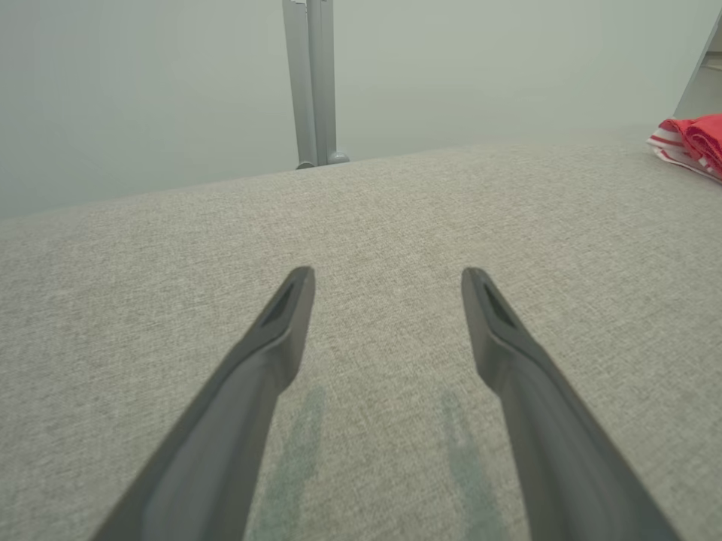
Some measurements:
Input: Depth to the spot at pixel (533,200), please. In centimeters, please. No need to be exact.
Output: 25 cm
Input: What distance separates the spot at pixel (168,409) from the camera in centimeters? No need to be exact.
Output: 13 cm
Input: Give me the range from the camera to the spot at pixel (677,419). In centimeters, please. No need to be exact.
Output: 13 cm
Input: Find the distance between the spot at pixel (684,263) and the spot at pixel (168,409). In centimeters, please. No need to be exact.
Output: 27 cm
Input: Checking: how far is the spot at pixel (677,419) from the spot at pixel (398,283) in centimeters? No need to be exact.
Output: 12 cm
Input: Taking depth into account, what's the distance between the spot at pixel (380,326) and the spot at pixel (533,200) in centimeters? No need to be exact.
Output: 16 cm
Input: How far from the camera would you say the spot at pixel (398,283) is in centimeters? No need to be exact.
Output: 18 cm
